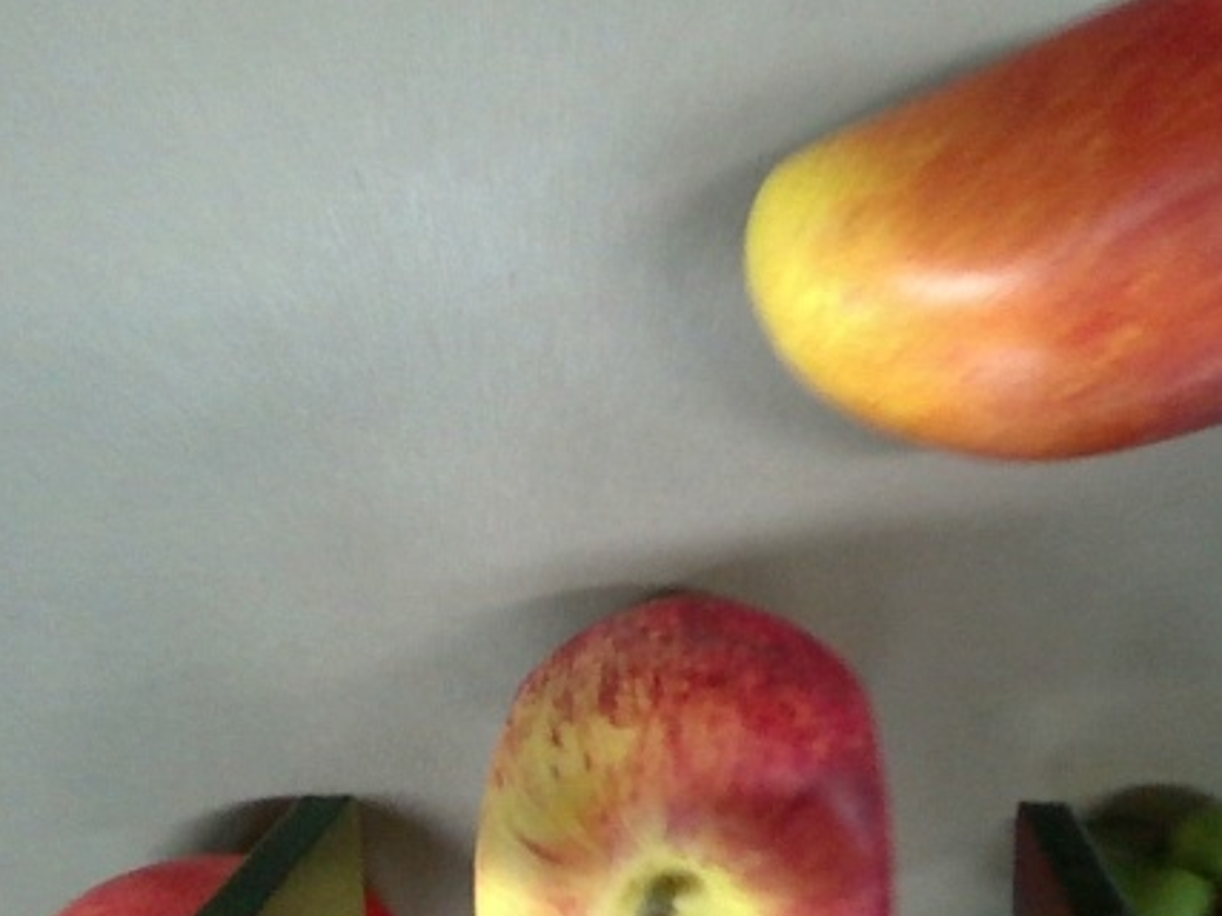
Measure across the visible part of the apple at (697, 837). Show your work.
Actual size ≈ 6.2 cm
Edge pixels: (479, 837), (888, 837)
Size in pixels = 888 − 479 = 409 px
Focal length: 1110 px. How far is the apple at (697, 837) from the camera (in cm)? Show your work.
Distance = focal length × actual size ÷ size in pixels = 1110 × 6.2 ÷ 409 = 16.8 cm
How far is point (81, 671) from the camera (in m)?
0.229
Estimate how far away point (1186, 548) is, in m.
0.212
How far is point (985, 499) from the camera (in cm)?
21.2
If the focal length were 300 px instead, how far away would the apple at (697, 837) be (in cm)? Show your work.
Distance = focal length × actual size ÷ size in pixels = 300 × 6.2 ÷ 409 = 4.5 cm
